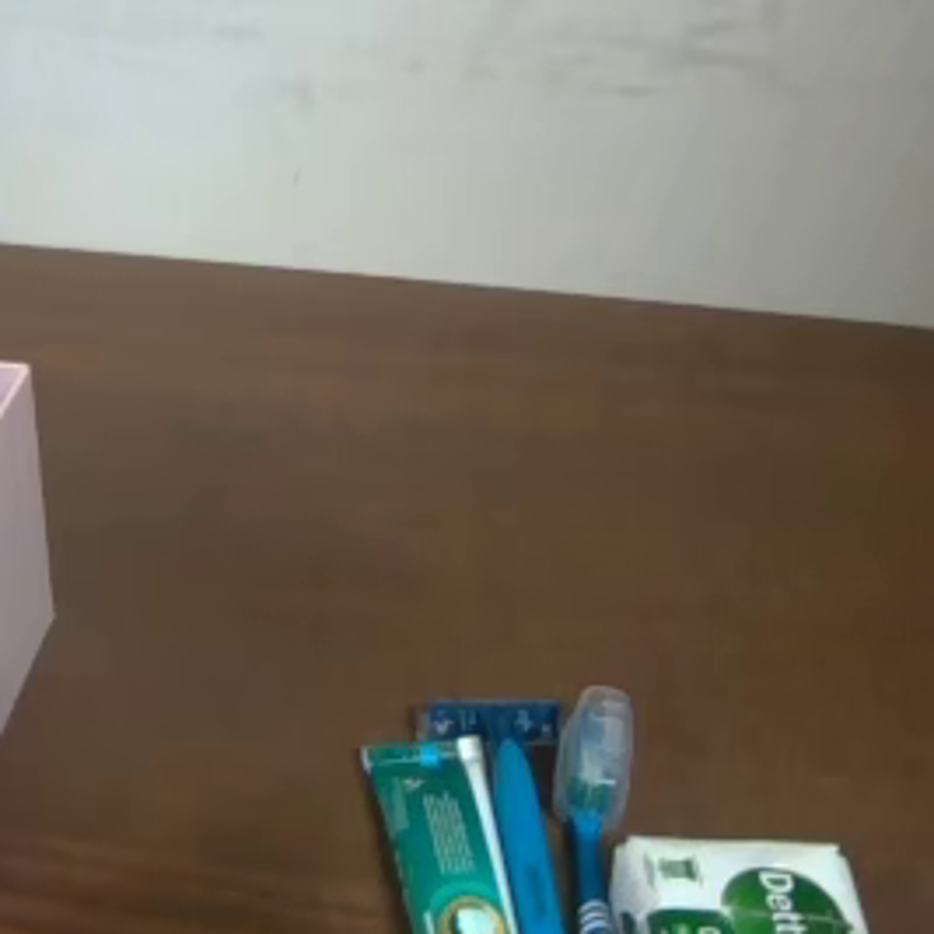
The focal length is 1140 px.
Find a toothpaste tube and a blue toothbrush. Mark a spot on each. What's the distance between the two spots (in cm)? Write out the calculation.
Toothpaste tube: pixel (428, 778), depth ~ 30.5 cm
Blue toothbrush: pixel (599, 732), depth ~ 30.6 cm
Offset across the image ~ 4.8 cm
Depth offset = 30.6 - 30.5 = 0.1 cm
Total distance = sqrt(offset across the image**2 + depth offset**2) = sqrt(4.8**2 + 0.1**2) = 4.8 cm
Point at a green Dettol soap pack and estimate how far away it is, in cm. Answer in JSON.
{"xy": [739, 907], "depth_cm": 25.0}
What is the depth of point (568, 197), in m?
0.612
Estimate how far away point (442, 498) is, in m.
0.446
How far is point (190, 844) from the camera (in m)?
0.293
